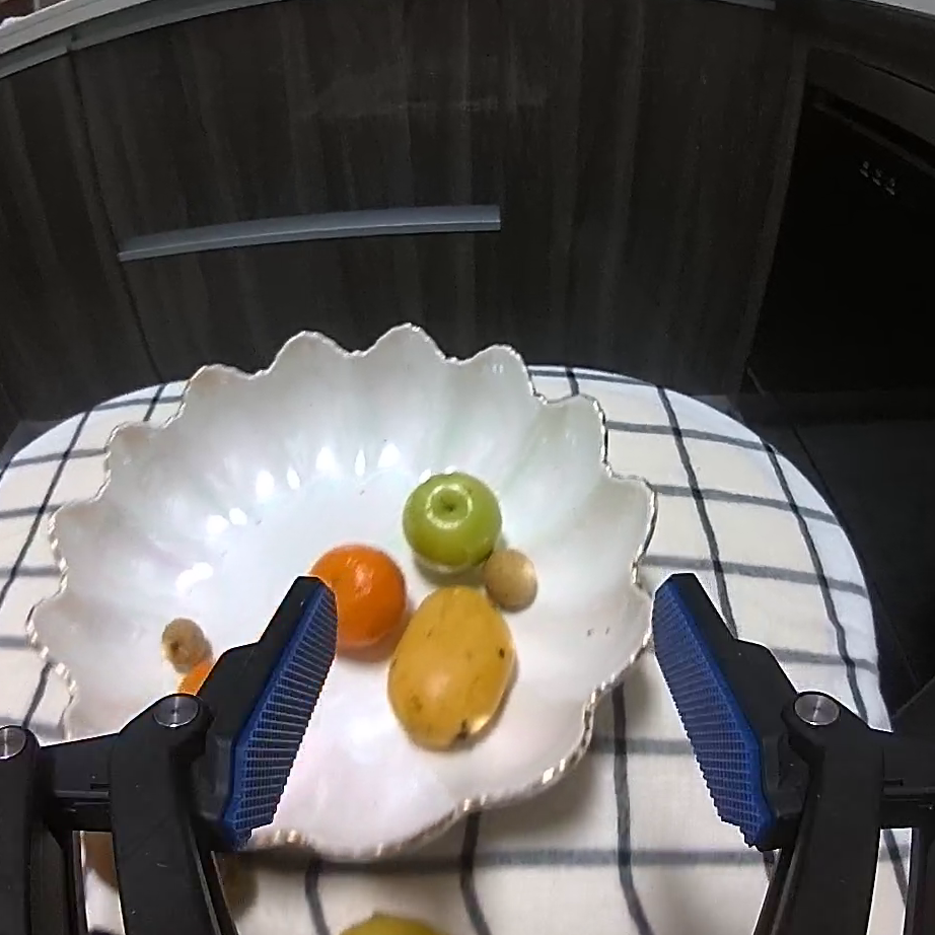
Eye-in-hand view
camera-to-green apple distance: 28.5 cm
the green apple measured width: 4.6 cm
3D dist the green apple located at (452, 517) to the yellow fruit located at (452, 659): 7.1 cm
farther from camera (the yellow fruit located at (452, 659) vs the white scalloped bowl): The white scalloped bowl
